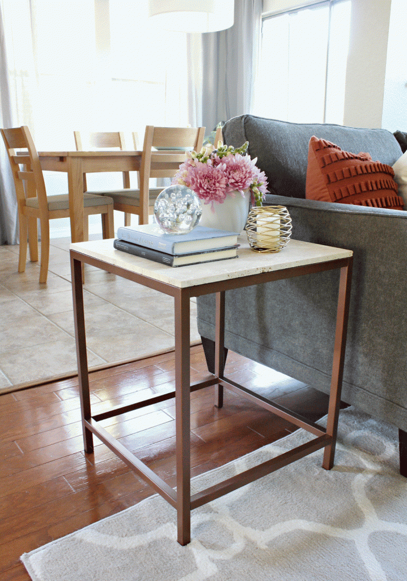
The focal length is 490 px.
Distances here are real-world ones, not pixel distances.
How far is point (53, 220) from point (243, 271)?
3.84m

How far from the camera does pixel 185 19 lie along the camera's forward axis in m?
2.99

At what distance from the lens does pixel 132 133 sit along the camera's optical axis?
4.00 metres

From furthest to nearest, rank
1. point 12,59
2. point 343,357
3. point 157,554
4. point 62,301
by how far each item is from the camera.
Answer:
point 12,59 → point 62,301 → point 343,357 → point 157,554

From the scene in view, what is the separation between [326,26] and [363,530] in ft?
13.5

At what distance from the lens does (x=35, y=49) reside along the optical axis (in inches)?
154

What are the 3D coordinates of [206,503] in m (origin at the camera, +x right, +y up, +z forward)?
(0.01, -0.43, 1.00)

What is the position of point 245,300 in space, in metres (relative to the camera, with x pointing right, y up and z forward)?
(0.12, -0.03, 1.46)

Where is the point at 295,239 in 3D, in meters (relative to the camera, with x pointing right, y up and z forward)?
(0.23, 0.13, 1.26)

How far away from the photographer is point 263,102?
468 cm

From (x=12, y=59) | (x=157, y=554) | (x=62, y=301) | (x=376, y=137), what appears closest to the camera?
(x=157, y=554)

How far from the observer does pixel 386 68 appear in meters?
3.52

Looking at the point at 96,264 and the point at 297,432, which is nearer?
the point at 96,264

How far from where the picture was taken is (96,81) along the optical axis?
4.36 metres

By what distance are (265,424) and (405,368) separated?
0.47m

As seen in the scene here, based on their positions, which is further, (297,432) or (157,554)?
(297,432)

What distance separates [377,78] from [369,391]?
311 cm

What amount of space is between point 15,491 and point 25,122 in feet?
11.5

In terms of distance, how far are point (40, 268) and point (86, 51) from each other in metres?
2.32

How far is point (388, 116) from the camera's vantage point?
361 cm

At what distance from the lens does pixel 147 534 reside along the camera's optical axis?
3.29 feet

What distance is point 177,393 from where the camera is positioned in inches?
35.8

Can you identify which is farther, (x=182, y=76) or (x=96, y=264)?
(x=182, y=76)
